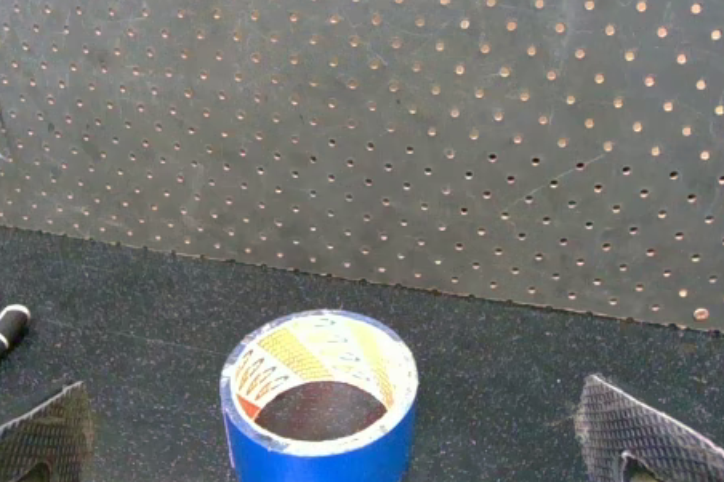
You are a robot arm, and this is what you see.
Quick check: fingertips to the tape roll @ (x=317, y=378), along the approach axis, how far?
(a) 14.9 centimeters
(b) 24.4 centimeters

(a) 14.9 centimeters

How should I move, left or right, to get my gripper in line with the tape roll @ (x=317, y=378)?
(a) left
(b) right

(a) left

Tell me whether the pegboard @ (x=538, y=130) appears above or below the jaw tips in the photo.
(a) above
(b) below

(a) above

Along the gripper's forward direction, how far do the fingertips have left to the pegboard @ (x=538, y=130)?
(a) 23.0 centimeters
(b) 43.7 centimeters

(a) 23.0 centimeters

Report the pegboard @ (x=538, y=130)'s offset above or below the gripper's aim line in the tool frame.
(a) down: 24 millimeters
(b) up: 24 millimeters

(a) down: 24 millimeters

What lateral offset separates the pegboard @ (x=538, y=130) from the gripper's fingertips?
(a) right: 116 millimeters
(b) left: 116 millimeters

(a) right: 116 millimeters

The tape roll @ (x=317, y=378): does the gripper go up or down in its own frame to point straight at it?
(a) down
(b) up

(a) down

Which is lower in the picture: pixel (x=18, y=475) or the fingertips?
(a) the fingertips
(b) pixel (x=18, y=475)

(b) pixel (x=18, y=475)

